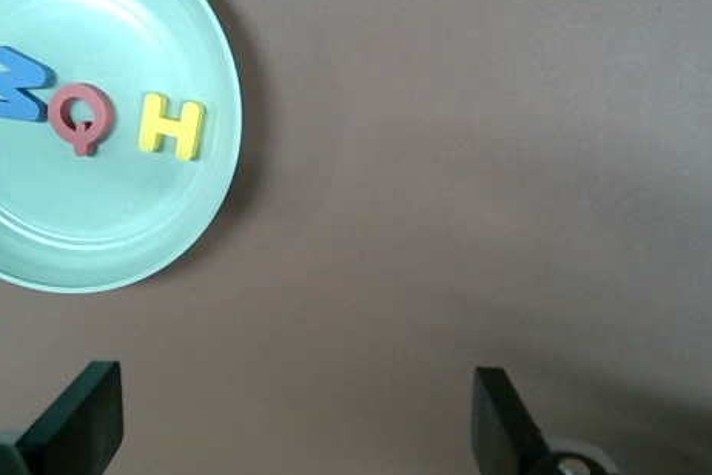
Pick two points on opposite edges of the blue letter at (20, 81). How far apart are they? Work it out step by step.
Real size: about 3.5 cm
Opposite edges: (15, 119), (24, 55)
Size in the image = sqrt((24 - 15)^2 + (119 - 55)^2) = 65 px
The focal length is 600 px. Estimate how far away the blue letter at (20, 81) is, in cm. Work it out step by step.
Distance from the camera = focal length * real size / size in the image = 600 * 3.5 / 65 = 32.3 cm
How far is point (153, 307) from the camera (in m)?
0.353
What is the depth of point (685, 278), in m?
0.326
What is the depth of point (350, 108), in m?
0.319
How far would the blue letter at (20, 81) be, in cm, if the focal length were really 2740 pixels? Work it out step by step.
Distance from the camera = focal length * real size / size in the image = 2740 * 3.5 / 65 = 147.5 cm
